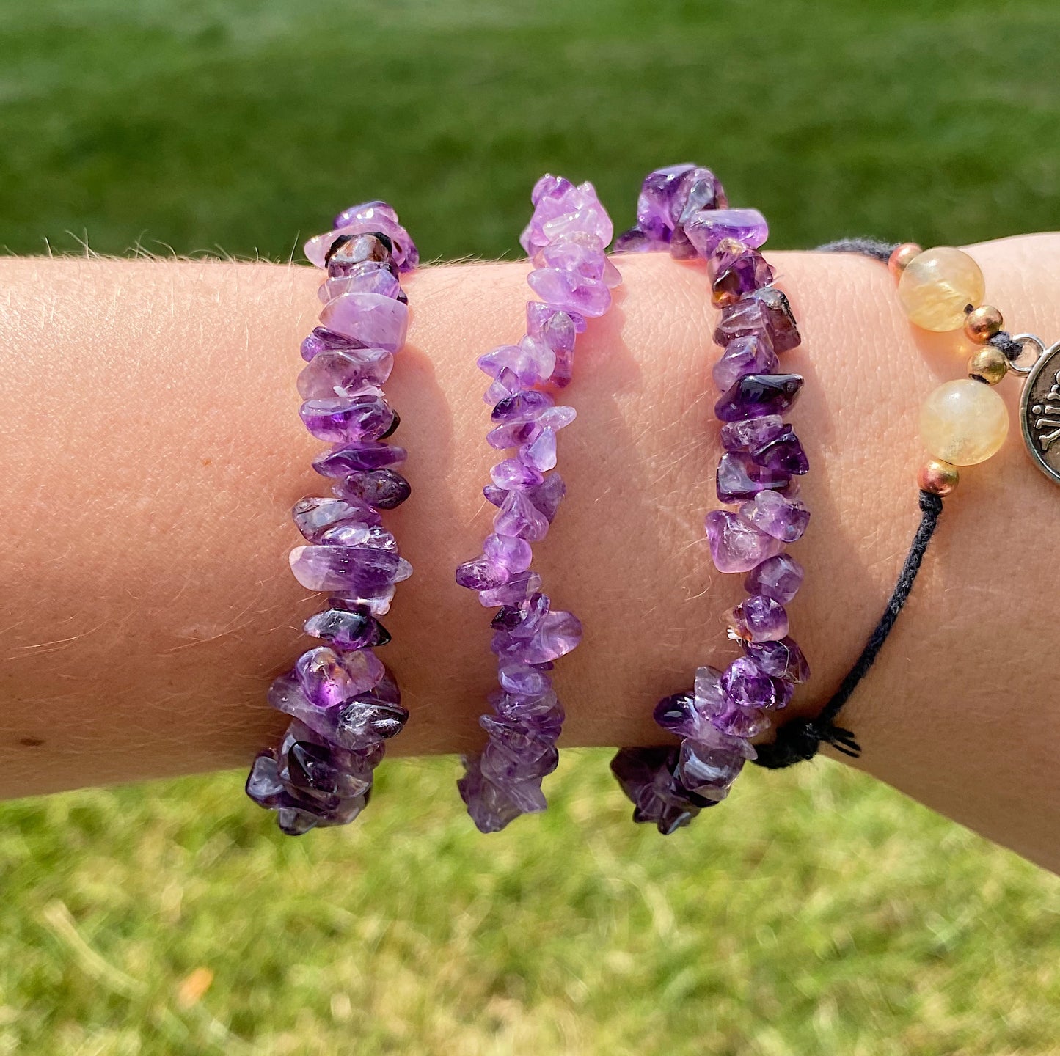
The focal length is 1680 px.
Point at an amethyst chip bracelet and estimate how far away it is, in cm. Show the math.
Pixel: (739, 482)
Opposite edges: (712, 175), (712, 805)
Size in pixels = 805 - 175 = 630 px
Actual size ≈ 6.7 cm
Depth = focal length · actual size / size in pixels = 1680 · 6.7 / 630 = 17.9 cm
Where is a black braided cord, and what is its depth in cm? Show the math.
Pixel: (931, 505)
Opposite edges: (813, 755), (893, 243)
Size in pixels = √((893 - 813)² + (755 - 243)²) = 518 px
Actual size ≈ 5.7 cm
Depth = focal length · actual size / size in pixels = 1680 · 5.7 / 518 = 18.5 cm
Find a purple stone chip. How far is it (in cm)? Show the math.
Pixel: (347, 567)
Opposite edges: (290, 565), (411, 570)
Size in pixels = √((411 - 290)² + (570 - 565)²) = 121 px
Actual size ≈ 1.2 cm
Depth = focal length · actual size / size in pixels = 1680 · 1.2 / 121 = 16.7 cm
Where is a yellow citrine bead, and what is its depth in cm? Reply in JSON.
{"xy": [940, 288], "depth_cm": 18.0}
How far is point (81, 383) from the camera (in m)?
0.172
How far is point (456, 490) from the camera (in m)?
0.177
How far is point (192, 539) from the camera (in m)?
0.172
